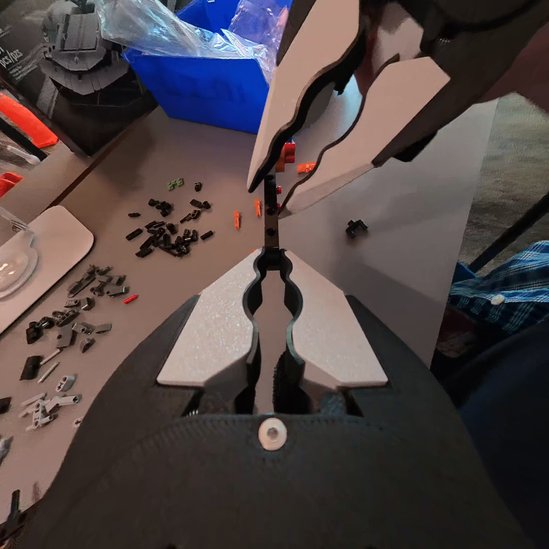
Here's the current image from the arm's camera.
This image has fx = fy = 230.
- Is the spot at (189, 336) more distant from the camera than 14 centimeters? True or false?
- False.
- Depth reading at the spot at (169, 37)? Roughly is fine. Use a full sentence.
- The photo places the spot at (169, 37) at a depth of 29 centimeters.
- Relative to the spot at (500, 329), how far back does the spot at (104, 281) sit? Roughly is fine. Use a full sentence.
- The spot at (104, 281) sits deeper in the scene than the spot at (500, 329), by 4 centimeters.
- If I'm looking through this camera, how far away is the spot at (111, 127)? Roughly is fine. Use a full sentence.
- The estimated depth of the spot at (111, 127) from the camera is 46 centimeters.
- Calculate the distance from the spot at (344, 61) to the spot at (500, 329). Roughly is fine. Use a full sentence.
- The straight-line distance between the spot at (344, 61) and the spot at (500, 329) is 30 centimeters.
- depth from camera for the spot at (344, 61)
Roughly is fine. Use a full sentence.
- From where the picture was taken, the spot at (344, 61) is about 11 centimeters away.
